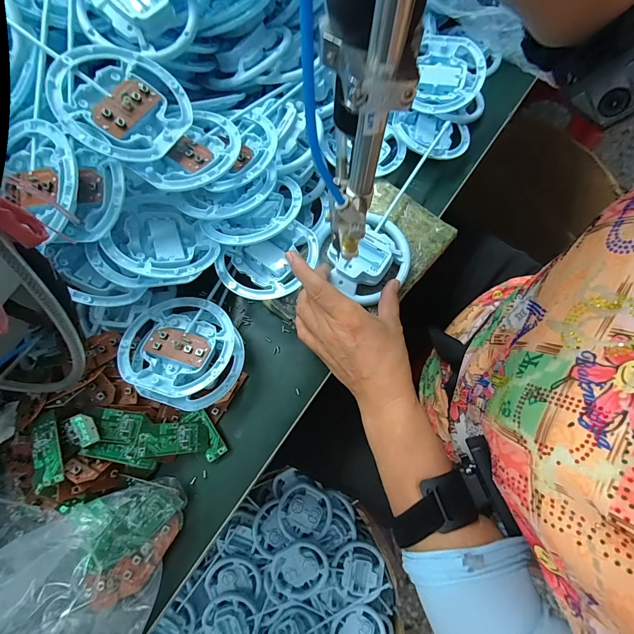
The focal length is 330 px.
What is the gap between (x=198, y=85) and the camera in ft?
1.256

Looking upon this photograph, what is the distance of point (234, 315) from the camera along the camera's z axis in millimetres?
379

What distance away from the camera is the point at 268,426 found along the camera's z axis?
1.117ft

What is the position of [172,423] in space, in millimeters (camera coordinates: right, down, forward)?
(-142, 105, 326)

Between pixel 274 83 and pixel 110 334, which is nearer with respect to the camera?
pixel 110 334

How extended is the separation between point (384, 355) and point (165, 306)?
22.5cm

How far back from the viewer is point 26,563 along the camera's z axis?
27.6cm

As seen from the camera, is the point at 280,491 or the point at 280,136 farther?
the point at 280,491

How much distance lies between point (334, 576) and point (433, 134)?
0.774 metres

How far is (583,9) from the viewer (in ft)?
0.514

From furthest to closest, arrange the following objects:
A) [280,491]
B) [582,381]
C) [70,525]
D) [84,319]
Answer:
[280,491] > [84,319] > [70,525] > [582,381]

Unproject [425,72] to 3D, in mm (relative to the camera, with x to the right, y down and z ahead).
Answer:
(136, -307, 415)

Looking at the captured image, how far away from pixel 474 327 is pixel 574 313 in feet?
0.707

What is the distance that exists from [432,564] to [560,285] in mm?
212

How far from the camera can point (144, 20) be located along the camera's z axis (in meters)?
0.288

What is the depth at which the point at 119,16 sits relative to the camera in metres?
0.286

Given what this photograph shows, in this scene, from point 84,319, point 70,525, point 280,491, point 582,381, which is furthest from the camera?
point 280,491

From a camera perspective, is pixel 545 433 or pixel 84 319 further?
pixel 84 319

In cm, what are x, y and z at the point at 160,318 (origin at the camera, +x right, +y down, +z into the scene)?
(-15.8, 0.1, 33.5)

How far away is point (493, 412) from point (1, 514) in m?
0.423

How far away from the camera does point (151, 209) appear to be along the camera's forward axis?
334 mm

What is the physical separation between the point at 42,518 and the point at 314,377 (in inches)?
11.21

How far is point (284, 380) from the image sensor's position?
0.355m
